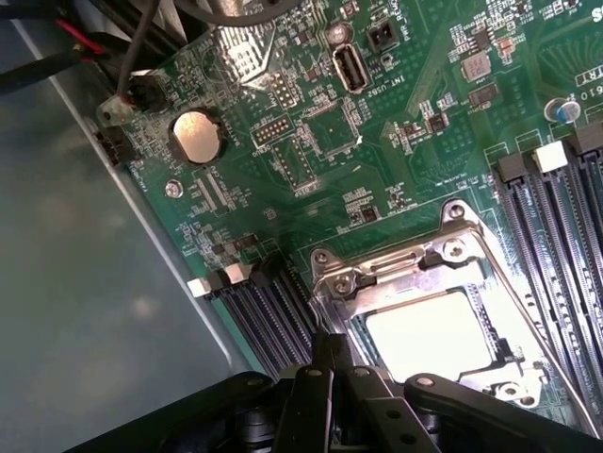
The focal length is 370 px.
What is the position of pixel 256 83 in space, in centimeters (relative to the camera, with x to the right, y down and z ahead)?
(-1.6, -5.4, 13.7)

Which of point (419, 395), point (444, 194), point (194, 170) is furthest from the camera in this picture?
point (194, 170)

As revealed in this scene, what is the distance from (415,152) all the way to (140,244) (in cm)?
11.9

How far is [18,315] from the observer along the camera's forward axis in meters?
0.108

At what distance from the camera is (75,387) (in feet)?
0.381

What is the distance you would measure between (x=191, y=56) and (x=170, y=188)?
5.5 centimetres

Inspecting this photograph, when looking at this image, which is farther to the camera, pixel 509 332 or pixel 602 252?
pixel 509 332

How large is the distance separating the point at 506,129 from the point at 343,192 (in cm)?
6.0

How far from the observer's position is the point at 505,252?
0.138 meters

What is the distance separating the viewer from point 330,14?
0.122 meters

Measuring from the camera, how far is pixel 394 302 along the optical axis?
15.1 centimetres

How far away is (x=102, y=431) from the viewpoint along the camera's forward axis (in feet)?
0.389

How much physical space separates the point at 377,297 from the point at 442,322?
0.028m

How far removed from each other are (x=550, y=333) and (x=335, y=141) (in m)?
0.114

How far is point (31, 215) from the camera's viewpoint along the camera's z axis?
12.2 centimetres

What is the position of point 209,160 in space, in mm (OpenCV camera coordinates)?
(-36, -28, 147)

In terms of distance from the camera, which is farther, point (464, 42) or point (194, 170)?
point (194, 170)

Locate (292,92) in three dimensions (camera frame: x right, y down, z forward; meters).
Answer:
(-0.003, -0.051, 0.135)

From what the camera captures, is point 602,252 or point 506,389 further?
point 506,389

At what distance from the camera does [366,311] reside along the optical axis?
0.159 meters

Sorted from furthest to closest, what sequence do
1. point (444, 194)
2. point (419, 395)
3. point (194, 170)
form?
point (194, 170), point (444, 194), point (419, 395)

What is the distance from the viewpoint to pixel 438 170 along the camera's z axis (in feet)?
0.438
